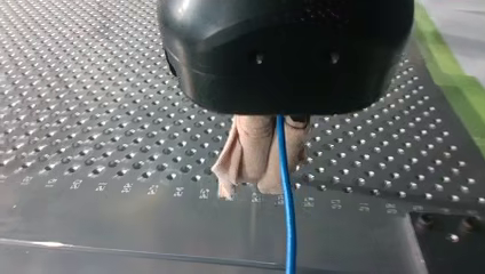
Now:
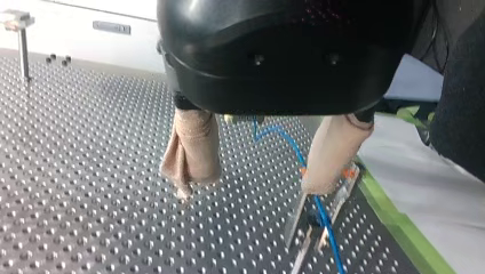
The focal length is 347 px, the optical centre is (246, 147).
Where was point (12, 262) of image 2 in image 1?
[53, 107]
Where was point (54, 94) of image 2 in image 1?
out of view
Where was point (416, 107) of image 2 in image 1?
out of view
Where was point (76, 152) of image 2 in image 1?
[121, 30]
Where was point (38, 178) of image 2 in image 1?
[86, 50]
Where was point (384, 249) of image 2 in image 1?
[430, 109]
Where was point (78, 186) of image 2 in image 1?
[117, 56]
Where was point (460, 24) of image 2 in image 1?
out of view
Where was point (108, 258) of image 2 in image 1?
[129, 107]
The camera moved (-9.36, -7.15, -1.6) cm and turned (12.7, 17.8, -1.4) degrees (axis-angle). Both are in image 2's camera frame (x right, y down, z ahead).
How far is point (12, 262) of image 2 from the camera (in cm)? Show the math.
Same point in image 1: (53, 107)
Lens distortion: small
Without the rotation = (53, 107) rotated by (-12.7, -17.8, 1.4) degrees = (-123, 177)
Parallax in x = -123 − 12 = -135 px
Pixels from centre = -123 − 246 = -369 px
Depth = (focal length × move right − pixels from centre × move ahead) / parallax = (347 × (-9.36) − (-369) × (-1.6)) / (-135) = (-3247.92 − 590.4) / (-135) = -3838.32 / (-135) = 28.4 cm
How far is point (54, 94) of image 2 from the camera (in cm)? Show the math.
Same point in image 1: out of view, so can't triangulate
Estimated depth ≈ 57.8 cm
